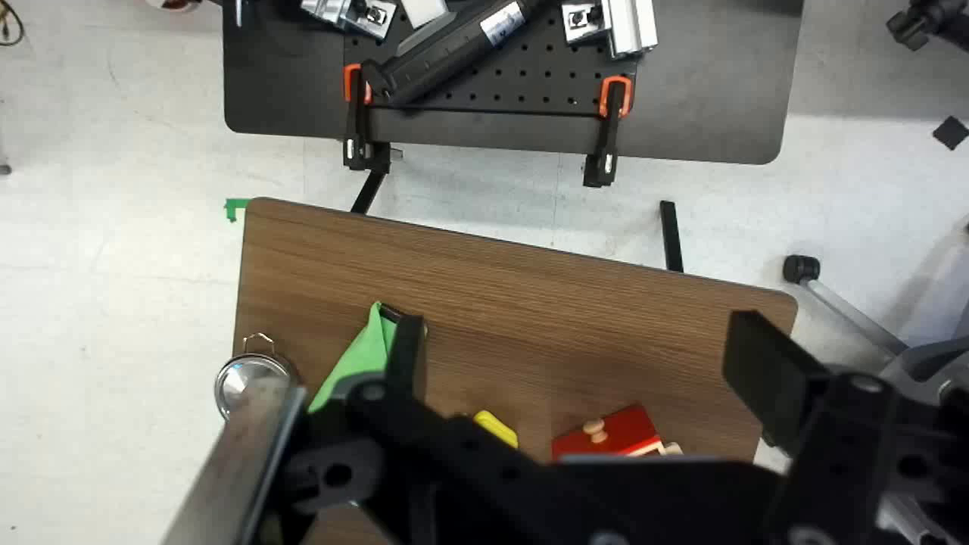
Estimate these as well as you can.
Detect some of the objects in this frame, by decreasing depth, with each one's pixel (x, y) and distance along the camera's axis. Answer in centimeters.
- metal strainer: [230, 383]; 67.0 cm
- green cloth: [369, 352]; 66.2 cm
- yellow block: [484, 418]; 64.9 cm
- red wooden box: [630, 431]; 59.8 cm
- black perforated board: [535, 70]; 58.5 cm
- black perforated board: [715, 86]; 58.0 cm
- black cylindrical tool: [475, 30]; 56.1 cm

